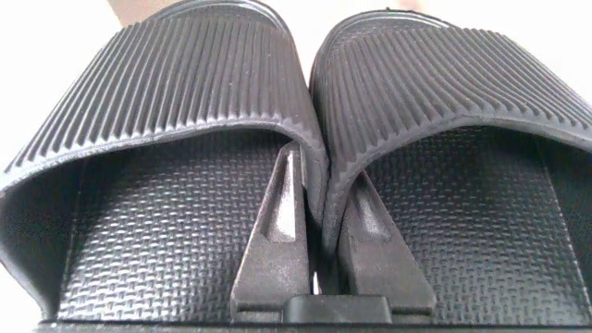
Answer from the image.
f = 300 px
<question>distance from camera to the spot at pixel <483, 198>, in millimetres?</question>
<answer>117 millimetres</answer>
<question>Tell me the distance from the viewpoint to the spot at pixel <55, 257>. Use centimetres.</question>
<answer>9 centimetres</answer>
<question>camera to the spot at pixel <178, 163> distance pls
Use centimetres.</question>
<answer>12 centimetres</answer>
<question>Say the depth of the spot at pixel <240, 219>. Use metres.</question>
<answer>0.11 metres</answer>
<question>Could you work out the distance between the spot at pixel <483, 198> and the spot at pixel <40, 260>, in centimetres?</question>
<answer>15 centimetres</answer>
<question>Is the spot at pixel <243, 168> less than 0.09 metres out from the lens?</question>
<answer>no</answer>
